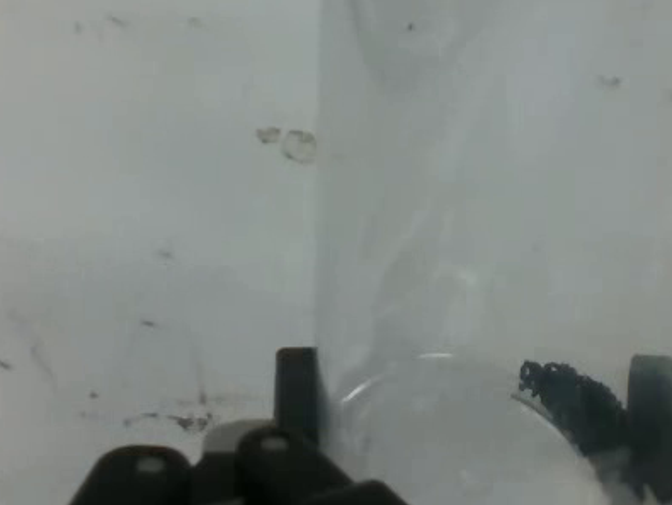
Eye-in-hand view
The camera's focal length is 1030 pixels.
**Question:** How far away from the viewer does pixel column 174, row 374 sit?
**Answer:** About 27 centimetres.

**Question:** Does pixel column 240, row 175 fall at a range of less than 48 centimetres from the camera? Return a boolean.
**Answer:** true

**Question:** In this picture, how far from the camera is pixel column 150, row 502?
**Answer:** I'd estimate 12 centimetres.

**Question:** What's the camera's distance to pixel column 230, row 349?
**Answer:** Roughly 27 centimetres.

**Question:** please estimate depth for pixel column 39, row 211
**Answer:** The camera is 30 centimetres from pixel column 39, row 211.

